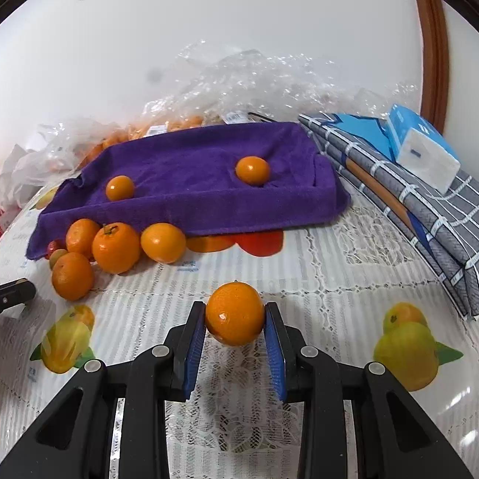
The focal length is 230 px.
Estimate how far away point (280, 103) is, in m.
0.358
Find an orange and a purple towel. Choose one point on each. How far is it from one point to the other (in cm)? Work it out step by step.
Orange: pixel (235, 319), depth ≈ 10.2 cm
Purple towel: pixel (201, 181), depth ≈ 25.5 cm
Offset in the image plane ≈ 12.0 cm
Depth offset = 25.5 − 10.2 = 15.3 cm
Total distance = √(offset in the image plane² + depth offset²) = √(12.0² + 15.3²) = 19.4 cm
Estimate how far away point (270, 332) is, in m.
0.096
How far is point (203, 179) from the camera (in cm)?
25.7
